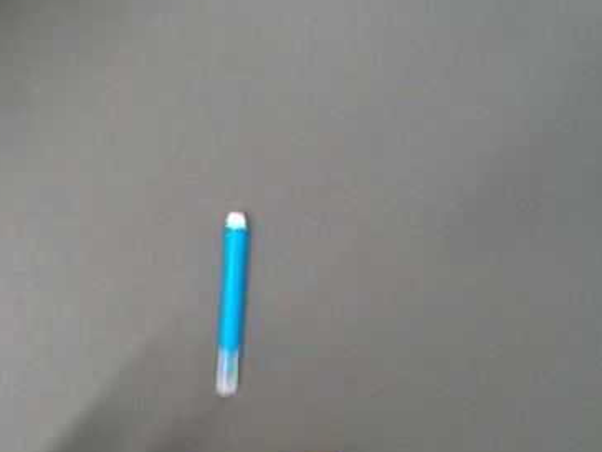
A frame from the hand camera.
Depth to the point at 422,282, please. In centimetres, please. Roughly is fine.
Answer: 48 cm
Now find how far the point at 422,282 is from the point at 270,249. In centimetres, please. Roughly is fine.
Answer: 11 cm
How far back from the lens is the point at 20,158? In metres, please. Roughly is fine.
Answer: 0.45 m
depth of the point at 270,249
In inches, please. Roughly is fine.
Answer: 19 in
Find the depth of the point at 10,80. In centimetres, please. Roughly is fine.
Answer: 45 cm
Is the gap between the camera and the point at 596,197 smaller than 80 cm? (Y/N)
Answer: Y
